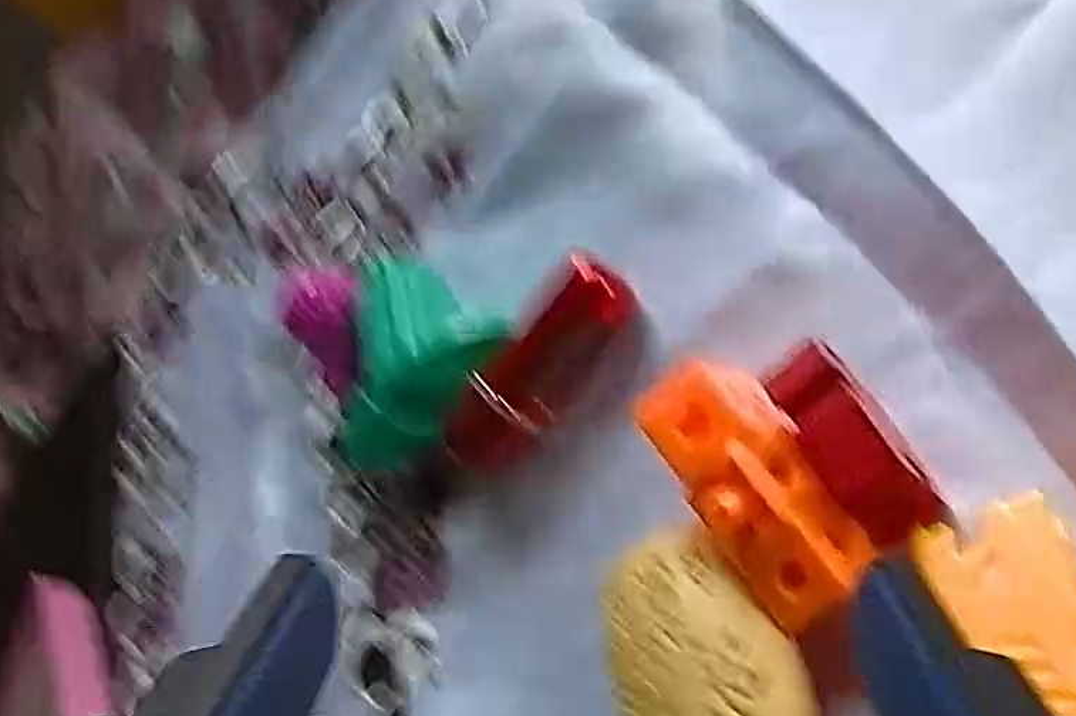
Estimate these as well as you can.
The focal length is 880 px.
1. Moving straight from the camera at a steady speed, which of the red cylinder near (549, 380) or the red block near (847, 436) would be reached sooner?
The red block
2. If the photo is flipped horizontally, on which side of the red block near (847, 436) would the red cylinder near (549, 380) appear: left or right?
Right
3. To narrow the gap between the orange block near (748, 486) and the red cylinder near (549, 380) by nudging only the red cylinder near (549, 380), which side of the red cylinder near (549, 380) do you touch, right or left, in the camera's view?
Left
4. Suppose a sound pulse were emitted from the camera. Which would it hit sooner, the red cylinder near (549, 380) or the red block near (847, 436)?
The red block
